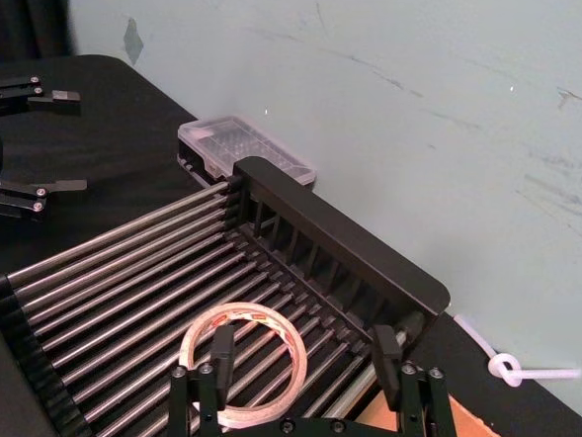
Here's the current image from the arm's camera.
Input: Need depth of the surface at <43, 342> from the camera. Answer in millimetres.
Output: roughly 274 millimetres
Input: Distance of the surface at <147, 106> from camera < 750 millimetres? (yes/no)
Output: yes
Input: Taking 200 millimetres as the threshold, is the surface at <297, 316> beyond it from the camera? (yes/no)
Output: yes
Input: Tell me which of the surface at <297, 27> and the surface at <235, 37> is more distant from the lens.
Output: the surface at <235, 37>
